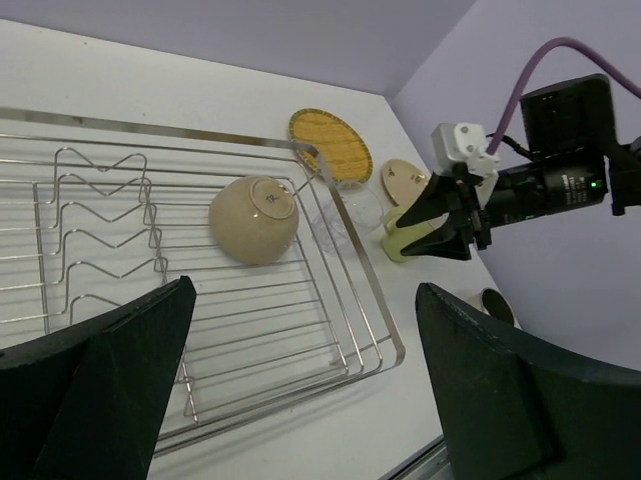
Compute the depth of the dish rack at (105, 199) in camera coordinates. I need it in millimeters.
456
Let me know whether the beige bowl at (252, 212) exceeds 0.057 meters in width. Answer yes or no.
yes
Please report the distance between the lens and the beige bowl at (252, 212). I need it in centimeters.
45.6
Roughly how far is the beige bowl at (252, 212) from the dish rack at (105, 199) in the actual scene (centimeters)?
17.4
